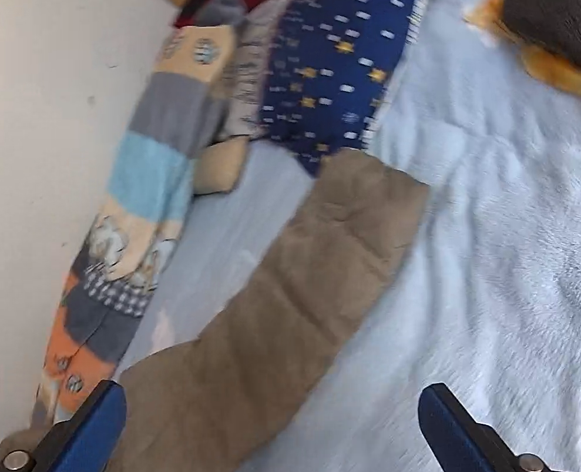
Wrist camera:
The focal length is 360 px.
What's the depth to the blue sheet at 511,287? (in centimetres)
It's about 19.1 cm away.

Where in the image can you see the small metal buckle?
I don't see the small metal buckle anywhere in the frame.

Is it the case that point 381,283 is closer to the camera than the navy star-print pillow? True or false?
True.

